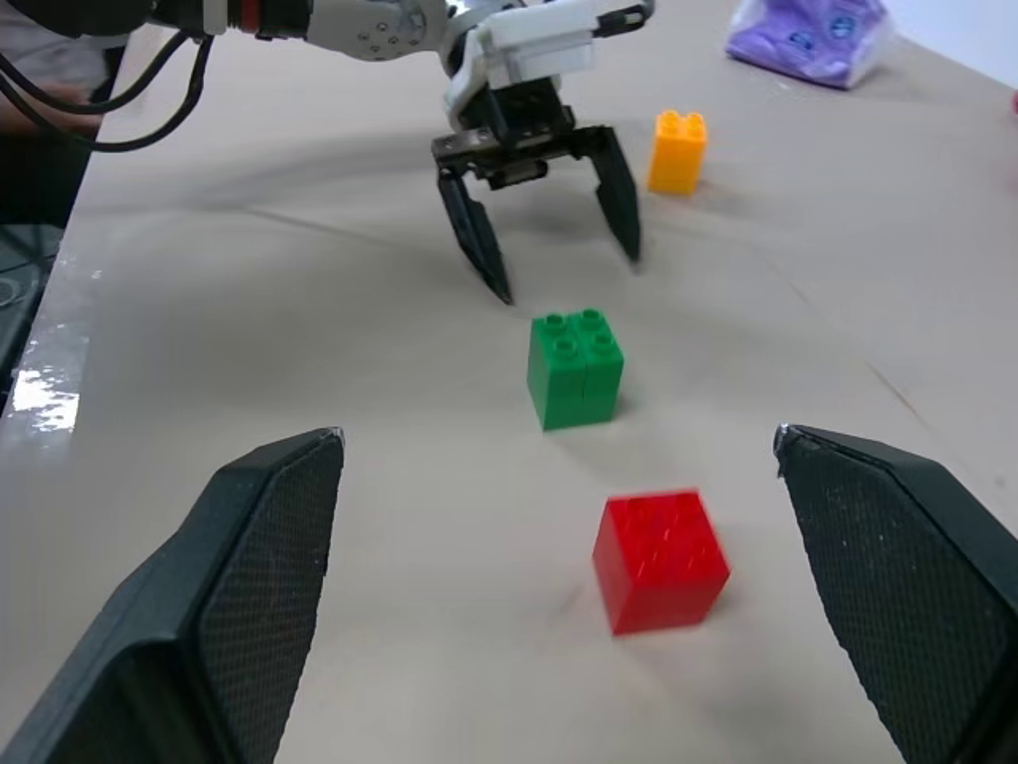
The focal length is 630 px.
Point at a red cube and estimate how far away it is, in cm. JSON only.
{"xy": [659, 557], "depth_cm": 17.8}
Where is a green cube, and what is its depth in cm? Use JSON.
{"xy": [575, 373], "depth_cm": 23.8}
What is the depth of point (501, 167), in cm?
32.9
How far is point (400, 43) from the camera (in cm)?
33.2
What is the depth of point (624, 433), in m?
0.26
